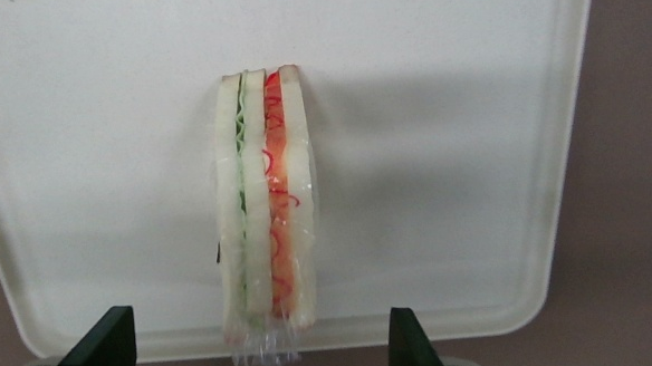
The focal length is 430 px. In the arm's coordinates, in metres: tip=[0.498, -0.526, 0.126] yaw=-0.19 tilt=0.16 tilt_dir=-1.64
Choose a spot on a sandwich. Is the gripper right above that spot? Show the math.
Sandwich: at (266, 203)
Where the gripper would land: (269, 264)
Gap right in the image ≈ -0.001 m
Gap up in the image ≈ 0.025 m
Image right, in the arm's axes = (cos(yaw), sin(yaw)) = (cos(-0.19), sin(-0.19)) = (0.982, -0.189)
Image up, in the arm's axes = (-sin(yaw), cos(yaw)) = (0.189, 0.982)
Move = gap right × image right + gap up × image up = -0.001 × (0.982, -0.189) + 0.025 × (0.189, 0.982) = (0.004, 0.025) m
Goal = tip + move = (0.498, -0.526) + (0.004, 0.025) = (0.502, -0.501) m
Distance to move = √(0.004² + 0.025²) = 0.025 m
Lined up (within 0.02 m)? 0.025 ≥ 0.02, so no
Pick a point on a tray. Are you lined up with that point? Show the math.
Tray: at (73, 90)
Where the gripper would land: (269, 264)
Gap right in the image ≈ -0.119 m
Gap up in the image ≈ 0.068 m
Image right, in the arm's axes = (cos(yaw), sin(yaw)) = (cos(-0.19), sin(-0.19)) = (0.982, -0.189)
Image up, in the arm's axes = (-sin(yaw), cos(yaw)) = (0.189, 0.982)
Move = gap right × image right + gap up × image up = -0.119 × (0.982, -0.189) + 0.068 × (0.189, 0.982) = (-0.104, 0.089) m
Goal = tip + move = (0.498, -0.526) + (-0.104, 0.089) = (0.394, -0.437) m
Distance to move = √((-0.104)² + 0.089²) = 0.137 m
Lined up (within 0.02 m)? 0.137 ≥ 0.02, so no
